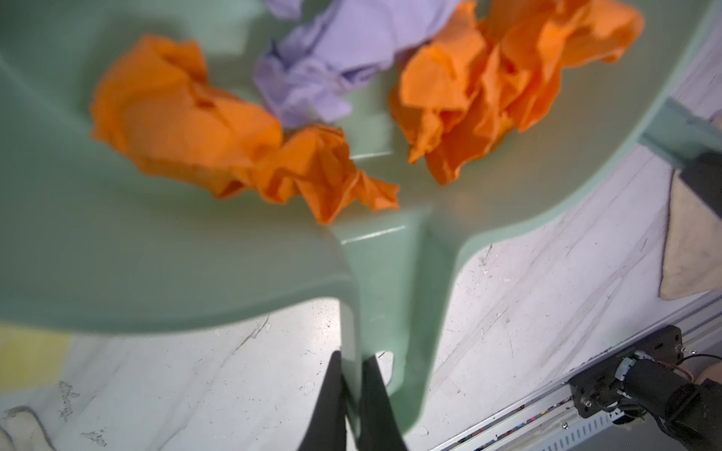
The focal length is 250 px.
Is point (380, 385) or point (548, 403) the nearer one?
point (380, 385)

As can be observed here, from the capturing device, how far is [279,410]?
0.322m

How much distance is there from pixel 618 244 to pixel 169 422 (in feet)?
2.095

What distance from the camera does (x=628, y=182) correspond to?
1.166 ft

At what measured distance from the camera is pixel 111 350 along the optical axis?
0.278 m

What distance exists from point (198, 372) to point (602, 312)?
56.6cm

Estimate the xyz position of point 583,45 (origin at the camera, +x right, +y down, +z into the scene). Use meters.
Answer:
(0.054, -0.039, 0.060)

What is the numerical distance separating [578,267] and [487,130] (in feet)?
1.379

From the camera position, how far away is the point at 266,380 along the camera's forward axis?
1.026ft

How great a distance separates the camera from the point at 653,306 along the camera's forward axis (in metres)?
0.399

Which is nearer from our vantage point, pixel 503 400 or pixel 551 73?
pixel 551 73

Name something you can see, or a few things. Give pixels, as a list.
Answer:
- green plastic dustpan (117,253)

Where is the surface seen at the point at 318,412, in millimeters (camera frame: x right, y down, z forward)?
(-9, 43, 62)

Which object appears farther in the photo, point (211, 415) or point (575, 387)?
point (575, 387)

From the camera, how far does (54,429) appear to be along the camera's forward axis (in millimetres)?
282

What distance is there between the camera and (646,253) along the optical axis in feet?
1.248

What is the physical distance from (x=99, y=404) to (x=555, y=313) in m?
0.591

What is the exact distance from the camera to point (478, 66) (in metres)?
0.064
